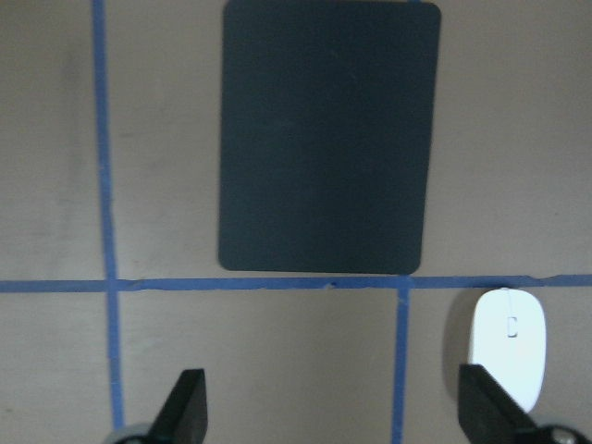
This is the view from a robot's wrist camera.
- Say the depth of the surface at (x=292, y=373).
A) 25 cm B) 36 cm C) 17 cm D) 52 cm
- B) 36 cm
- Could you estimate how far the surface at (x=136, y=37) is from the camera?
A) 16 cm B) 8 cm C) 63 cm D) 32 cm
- D) 32 cm
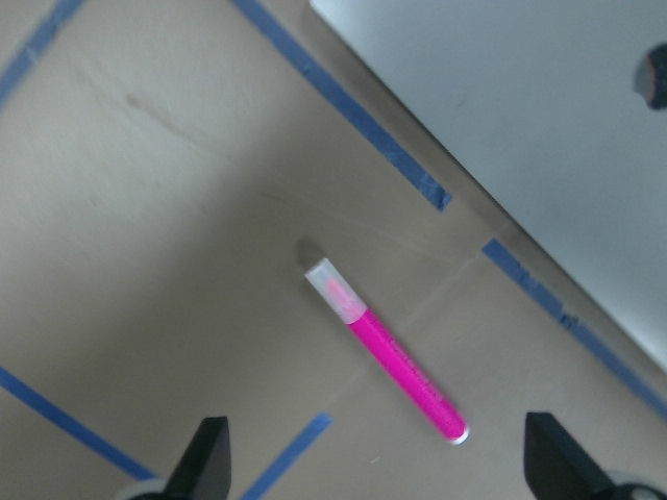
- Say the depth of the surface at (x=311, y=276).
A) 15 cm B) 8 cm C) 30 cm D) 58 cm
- C) 30 cm
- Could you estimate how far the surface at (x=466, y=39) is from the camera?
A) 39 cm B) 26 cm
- B) 26 cm
